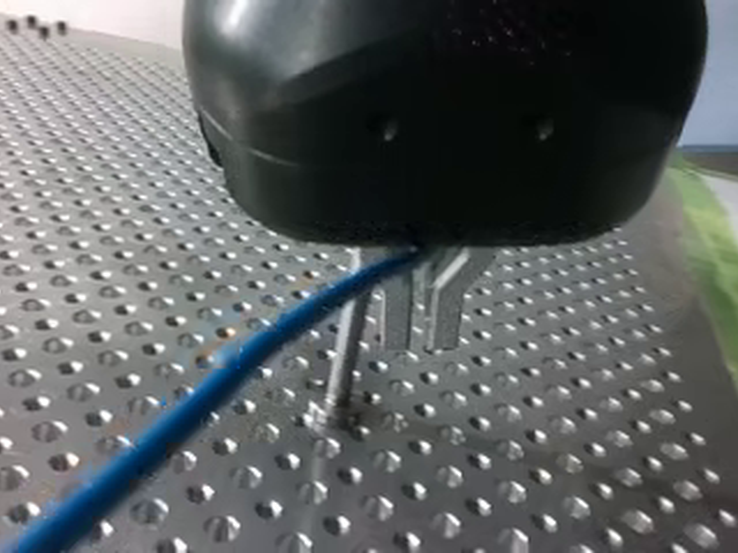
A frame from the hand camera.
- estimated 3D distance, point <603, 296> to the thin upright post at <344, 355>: 7.0 inches
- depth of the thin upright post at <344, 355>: 8.8 inches
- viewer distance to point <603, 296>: 13.8 inches
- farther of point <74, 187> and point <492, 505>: point <74, 187>
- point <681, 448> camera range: 9.9 inches
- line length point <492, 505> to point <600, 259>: 8.5 inches
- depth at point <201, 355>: 10.0 inches
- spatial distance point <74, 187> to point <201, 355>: 6.2 inches
